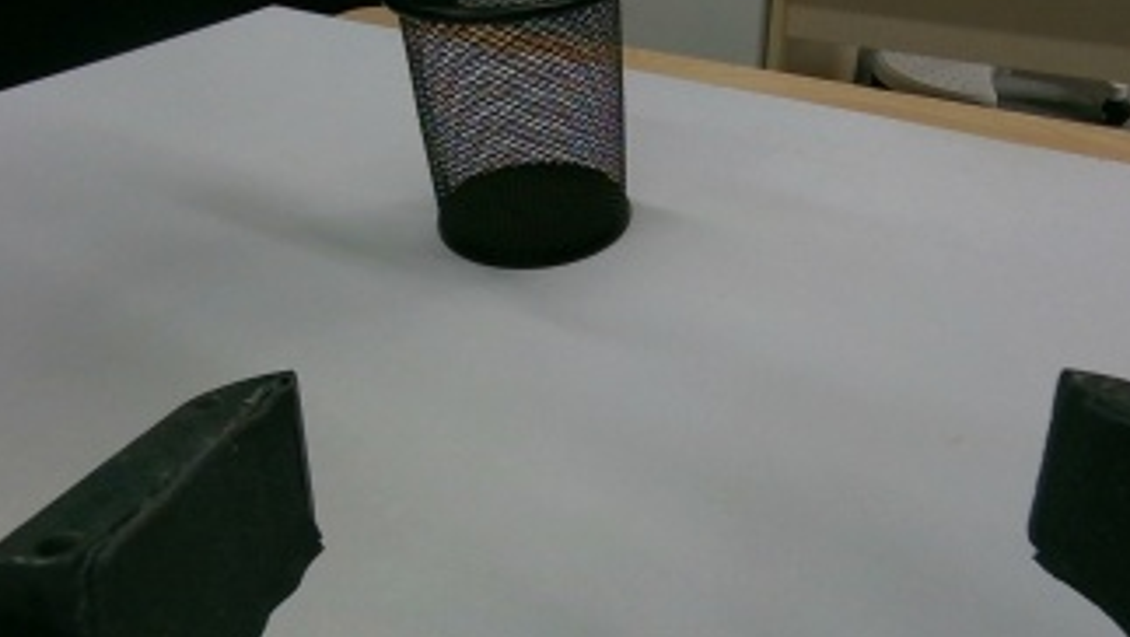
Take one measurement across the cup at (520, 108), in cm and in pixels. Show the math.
Actual size ≈ 7.7 cm
Edge pixels: (418, 108), (624, 108)
Apparent size = 624 - 418 = 206 px
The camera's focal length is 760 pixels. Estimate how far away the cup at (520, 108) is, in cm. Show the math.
Depth = focal length × actual size / apparent size = 760 × 7.7 / 206 = 28.4 cm
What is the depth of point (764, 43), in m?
1.44
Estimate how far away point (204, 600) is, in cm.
6.9
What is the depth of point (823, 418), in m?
0.23
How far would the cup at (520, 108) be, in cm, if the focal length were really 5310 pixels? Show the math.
Depth = focal length × actual size / apparent size = 5310 × 7.7 / 206 = 198.5 cm
